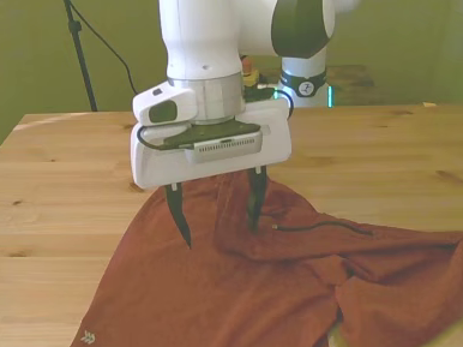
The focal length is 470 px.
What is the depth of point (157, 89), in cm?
54.7
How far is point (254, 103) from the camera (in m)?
0.569
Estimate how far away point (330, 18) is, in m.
0.533
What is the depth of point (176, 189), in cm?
56.9
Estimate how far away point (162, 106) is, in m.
0.509
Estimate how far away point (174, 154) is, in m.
0.547
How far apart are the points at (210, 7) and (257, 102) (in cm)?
13.9
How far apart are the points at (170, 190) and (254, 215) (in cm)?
12.0
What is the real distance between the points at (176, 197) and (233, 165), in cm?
8.0
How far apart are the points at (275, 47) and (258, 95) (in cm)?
6.1
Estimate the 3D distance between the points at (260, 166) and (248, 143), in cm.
4.0
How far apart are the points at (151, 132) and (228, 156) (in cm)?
10.1
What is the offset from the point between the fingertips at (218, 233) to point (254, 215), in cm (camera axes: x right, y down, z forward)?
4.7, -2.5, -0.6
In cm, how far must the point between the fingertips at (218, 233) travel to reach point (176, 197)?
8.7
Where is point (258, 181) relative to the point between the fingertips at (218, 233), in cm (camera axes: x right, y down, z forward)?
5.1, -7.0, -2.0
